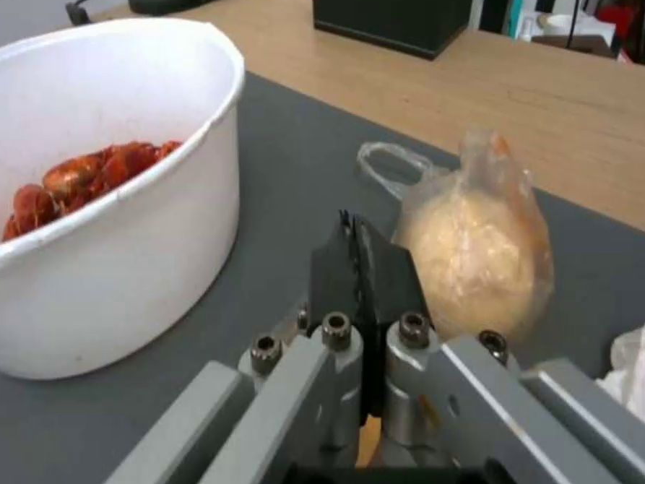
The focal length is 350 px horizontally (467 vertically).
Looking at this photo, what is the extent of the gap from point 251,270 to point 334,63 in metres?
0.31

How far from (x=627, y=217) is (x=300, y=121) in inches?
11.63

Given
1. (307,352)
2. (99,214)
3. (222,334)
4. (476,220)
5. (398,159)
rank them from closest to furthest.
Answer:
(307,352) → (99,214) → (476,220) → (222,334) → (398,159)

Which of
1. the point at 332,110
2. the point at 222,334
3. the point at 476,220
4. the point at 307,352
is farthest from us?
the point at 332,110

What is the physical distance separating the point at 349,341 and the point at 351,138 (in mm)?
281

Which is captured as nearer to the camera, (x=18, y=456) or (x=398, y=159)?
(x=18, y=456)

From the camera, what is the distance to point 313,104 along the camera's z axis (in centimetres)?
40.3

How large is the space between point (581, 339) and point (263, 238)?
0.707ft

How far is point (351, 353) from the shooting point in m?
0.09

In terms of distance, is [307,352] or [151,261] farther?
[151,261]

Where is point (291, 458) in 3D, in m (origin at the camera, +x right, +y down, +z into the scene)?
(-0.006, 0.030, 0.066)

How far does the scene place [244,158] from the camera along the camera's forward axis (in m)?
0.34

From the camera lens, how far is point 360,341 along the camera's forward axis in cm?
9.5

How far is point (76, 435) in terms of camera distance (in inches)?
7.67

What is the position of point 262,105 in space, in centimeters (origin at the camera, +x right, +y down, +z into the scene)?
(-7.0, -12.1, 40.9)

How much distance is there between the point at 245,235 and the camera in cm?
27.9

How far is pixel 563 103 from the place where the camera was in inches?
15.09

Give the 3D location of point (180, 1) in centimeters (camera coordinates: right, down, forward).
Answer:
(-25.9, -33.1, 63.5)

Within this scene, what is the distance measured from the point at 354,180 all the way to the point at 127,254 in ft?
0.62

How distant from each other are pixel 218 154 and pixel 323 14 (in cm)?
41.5

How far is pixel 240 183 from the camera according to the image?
0.32 m

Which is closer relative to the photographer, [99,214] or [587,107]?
[99,214]

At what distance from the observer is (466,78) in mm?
434
